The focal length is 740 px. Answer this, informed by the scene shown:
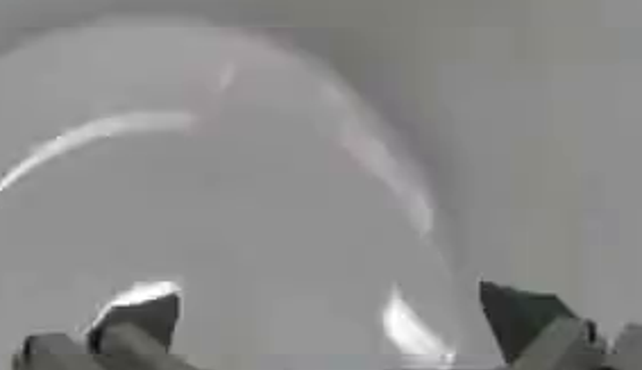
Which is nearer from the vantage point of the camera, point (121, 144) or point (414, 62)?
point (121, 144)

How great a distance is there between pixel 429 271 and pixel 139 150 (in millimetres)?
171

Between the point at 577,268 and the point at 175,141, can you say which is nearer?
the point at 175,141

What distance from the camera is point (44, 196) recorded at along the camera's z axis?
13.65 inches

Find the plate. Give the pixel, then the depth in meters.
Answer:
(134, 191), 0.363 meters

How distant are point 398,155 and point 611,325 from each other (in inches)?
7.63

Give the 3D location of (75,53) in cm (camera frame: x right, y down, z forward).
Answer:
(-11.5, -6.1, 33.9)

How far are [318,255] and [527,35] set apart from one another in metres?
0.19

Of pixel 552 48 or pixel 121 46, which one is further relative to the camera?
pixel 552 48

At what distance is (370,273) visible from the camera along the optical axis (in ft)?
1.33

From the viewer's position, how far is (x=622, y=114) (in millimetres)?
478

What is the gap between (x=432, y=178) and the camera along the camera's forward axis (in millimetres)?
429

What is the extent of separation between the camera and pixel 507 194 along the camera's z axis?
1.470 ft

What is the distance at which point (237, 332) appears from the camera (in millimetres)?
385

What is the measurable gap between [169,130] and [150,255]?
0.204 ft

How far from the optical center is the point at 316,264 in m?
0.40

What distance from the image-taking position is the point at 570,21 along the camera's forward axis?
46.2 cm

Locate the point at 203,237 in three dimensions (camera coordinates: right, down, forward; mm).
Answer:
(-60, 26, 377)
